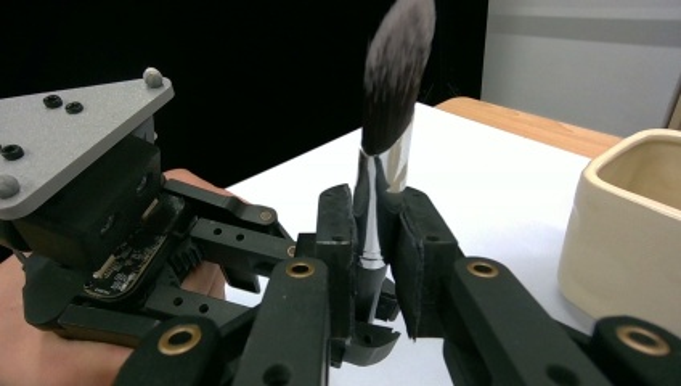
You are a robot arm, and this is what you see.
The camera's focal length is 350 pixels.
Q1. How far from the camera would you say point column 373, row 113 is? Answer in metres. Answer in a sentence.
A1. The distance from the camera to point column 373, row 113 is 0.077 meters.

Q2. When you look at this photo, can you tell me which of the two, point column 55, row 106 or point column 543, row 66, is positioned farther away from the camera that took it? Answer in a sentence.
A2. From the camera's viewpoint, the farther of point column 55, row 106 and point column 543, row 66 is point column 543, row 66.

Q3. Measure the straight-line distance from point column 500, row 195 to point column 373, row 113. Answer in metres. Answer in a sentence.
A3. From point column 500, row 195 to point column 373, row 113 it is 0.324 meters.

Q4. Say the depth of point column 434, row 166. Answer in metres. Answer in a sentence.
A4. From the lens, point column 434, row 166 is about 0.426 meters away.

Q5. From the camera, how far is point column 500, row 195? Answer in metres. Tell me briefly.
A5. Point column 500, row 195 is at a depth of 0.359 meters.

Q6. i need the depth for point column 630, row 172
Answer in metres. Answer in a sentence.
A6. From the viewpoint of this photo, point column 630, row 172 is 0.231 meters away.

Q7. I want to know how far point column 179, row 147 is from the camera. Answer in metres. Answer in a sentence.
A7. From the lens, point column 179, row 147 is about 1.002 meters away.

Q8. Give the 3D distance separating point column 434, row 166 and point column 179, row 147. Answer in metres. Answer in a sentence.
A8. A straight line from point column 434, row 166 to point column 179, row 147 would be 0.822 meters long.

